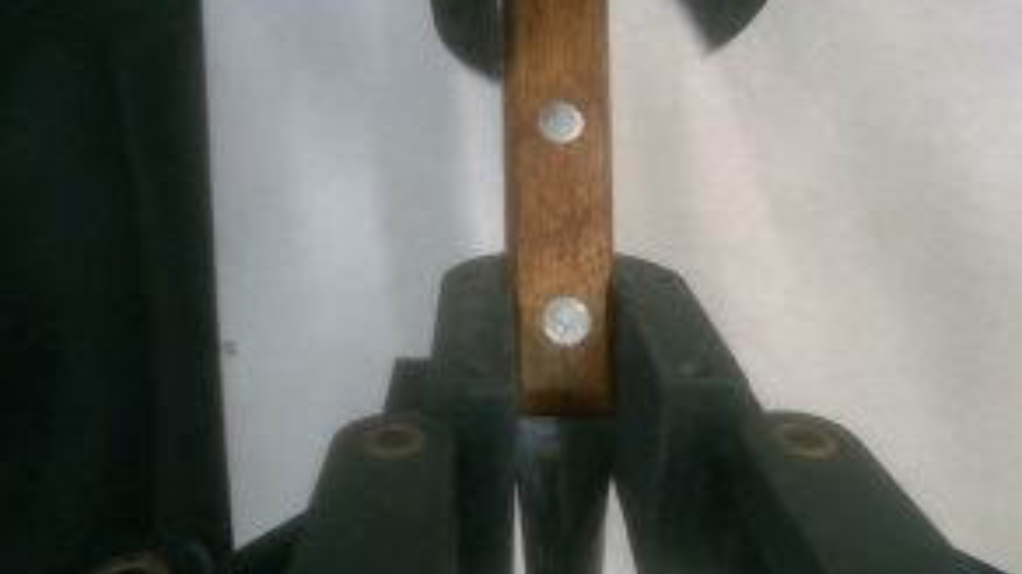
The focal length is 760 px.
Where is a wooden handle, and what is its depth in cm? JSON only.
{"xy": [558, 173], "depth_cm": 8.7}
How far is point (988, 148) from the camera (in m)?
0.168
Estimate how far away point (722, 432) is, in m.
0.071
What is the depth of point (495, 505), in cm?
7.3
